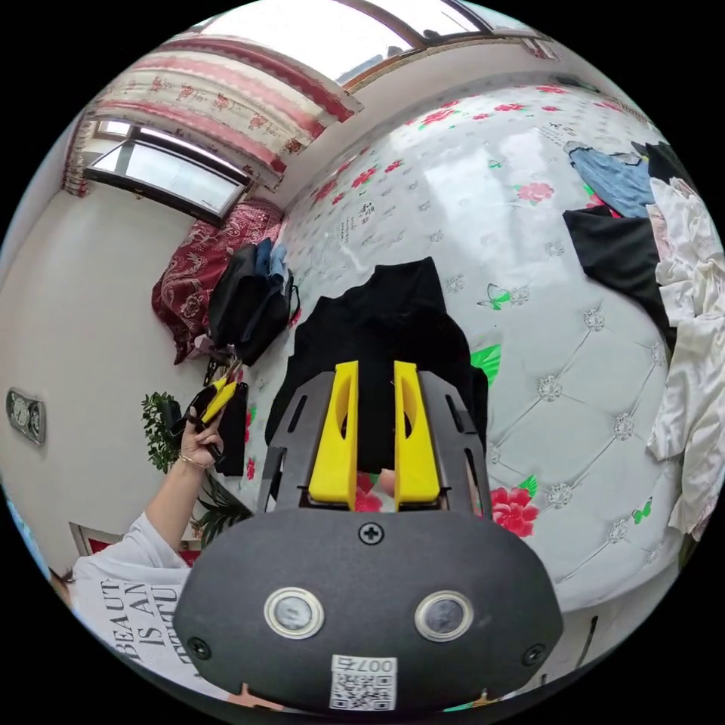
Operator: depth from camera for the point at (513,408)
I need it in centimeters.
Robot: approximately 25.1 cm
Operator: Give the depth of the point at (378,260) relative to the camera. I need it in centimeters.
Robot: approximately 54.1 cm
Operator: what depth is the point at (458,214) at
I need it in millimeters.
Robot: approximately 395 mm
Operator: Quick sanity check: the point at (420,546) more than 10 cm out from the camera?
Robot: nope
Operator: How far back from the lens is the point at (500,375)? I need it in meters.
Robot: approximately 0.275 m
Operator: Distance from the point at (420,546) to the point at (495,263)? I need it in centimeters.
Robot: approximately 43.1 cm
